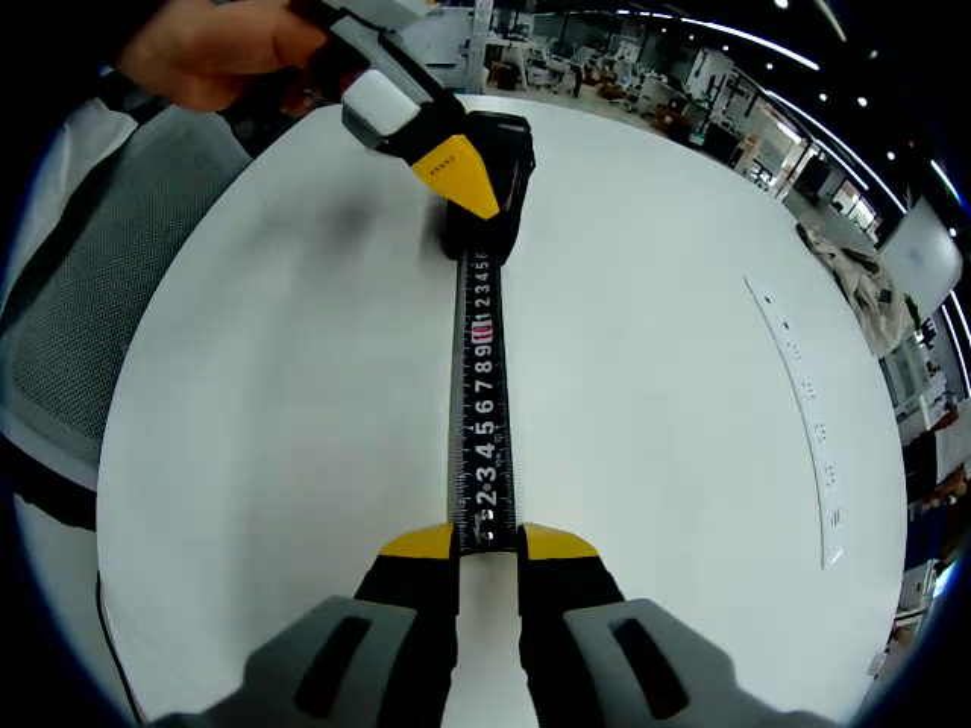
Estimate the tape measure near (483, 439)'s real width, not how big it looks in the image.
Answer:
2.4 cm or so.
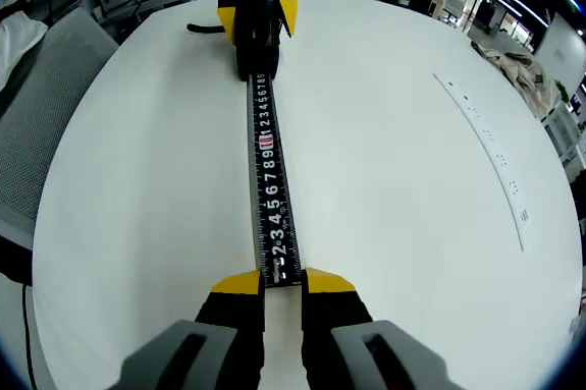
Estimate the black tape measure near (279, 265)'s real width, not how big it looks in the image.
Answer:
2.3 cm or so.
